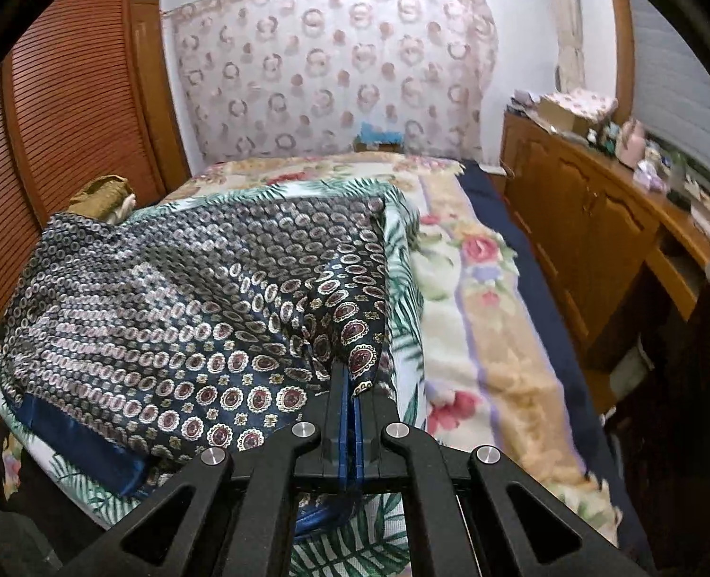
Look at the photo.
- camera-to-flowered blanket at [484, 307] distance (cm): 58.7
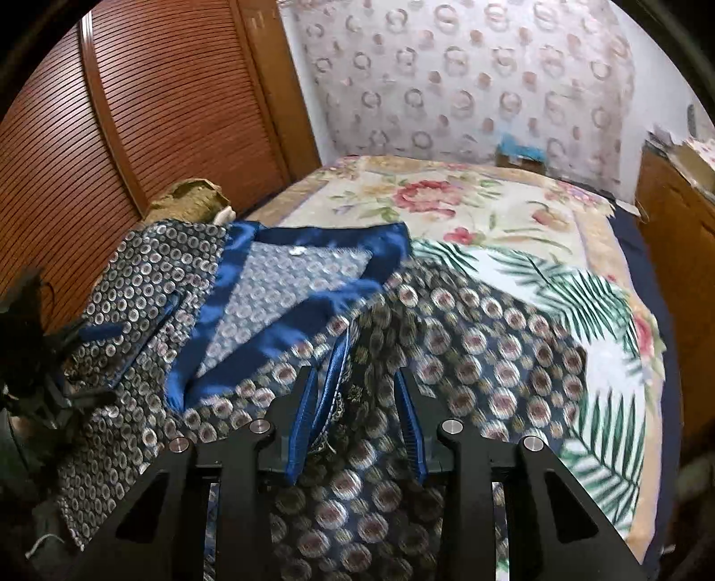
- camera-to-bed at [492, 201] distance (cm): 80.6
